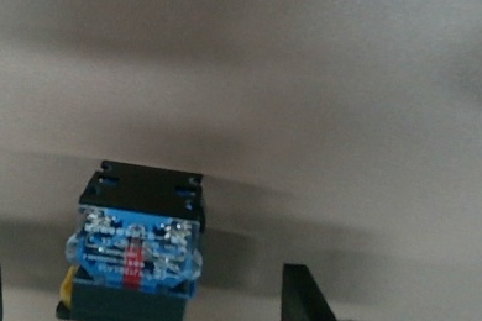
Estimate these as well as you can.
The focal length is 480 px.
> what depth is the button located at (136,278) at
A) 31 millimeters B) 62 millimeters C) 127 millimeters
C
